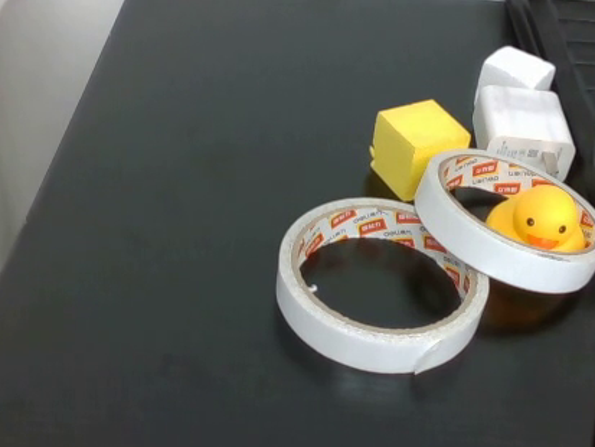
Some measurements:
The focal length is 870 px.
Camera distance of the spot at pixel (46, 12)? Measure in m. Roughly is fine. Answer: 0.70 metres
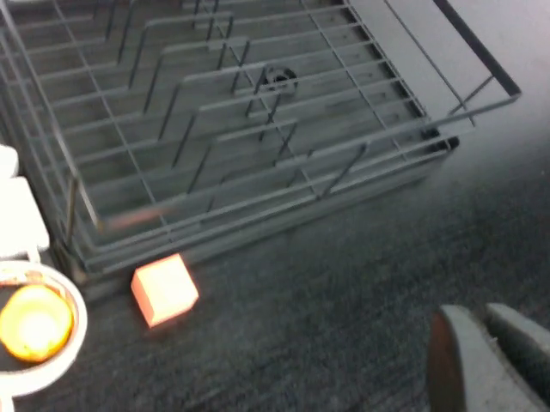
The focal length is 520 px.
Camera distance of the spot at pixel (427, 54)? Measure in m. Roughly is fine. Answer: 0.72 metres
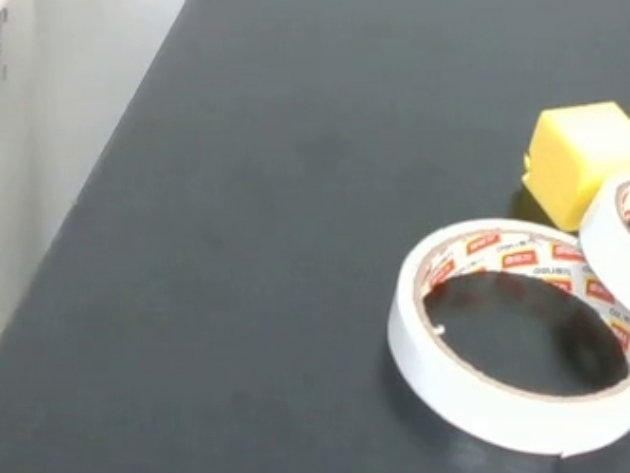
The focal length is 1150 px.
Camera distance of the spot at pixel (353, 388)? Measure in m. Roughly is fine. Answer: 0.36 metres
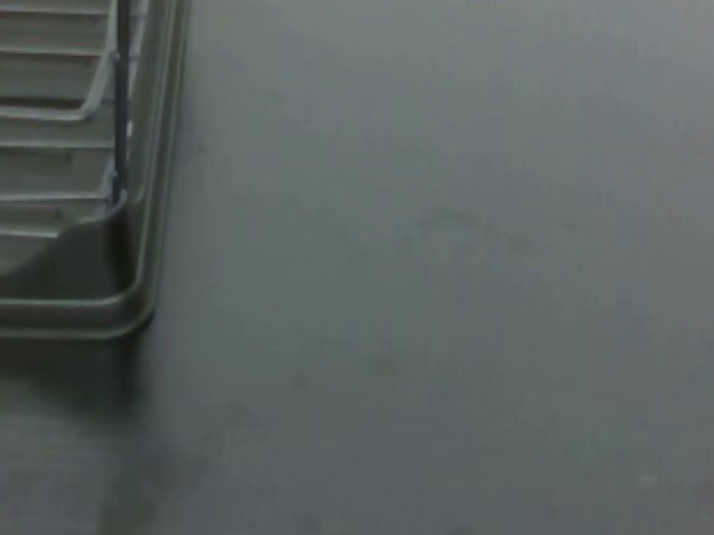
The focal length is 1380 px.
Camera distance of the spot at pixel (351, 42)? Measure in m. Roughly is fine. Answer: 0.54 metres
